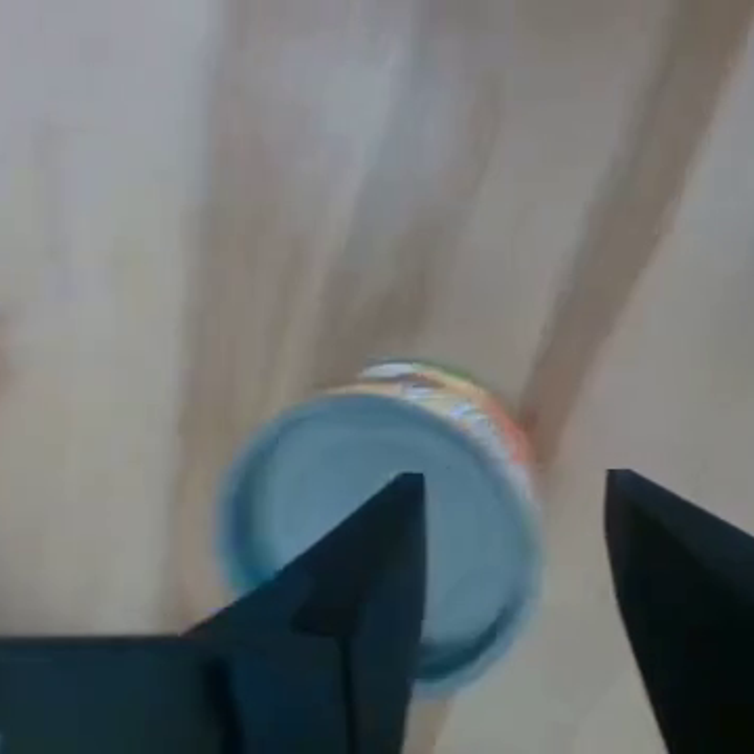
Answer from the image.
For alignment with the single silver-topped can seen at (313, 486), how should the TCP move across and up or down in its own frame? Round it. left by 2 inches, then down by 1 inch
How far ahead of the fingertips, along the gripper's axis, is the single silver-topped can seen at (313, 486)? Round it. 2 inches
